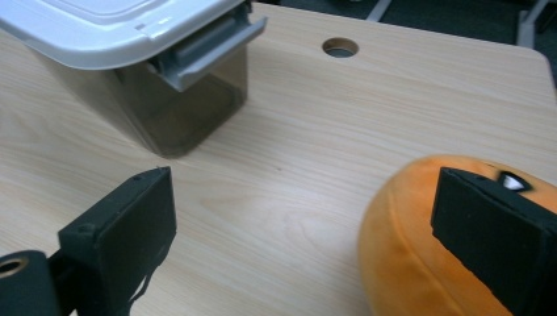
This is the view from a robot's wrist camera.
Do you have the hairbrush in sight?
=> No
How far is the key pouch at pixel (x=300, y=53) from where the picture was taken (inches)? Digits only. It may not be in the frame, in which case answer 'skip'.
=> skip
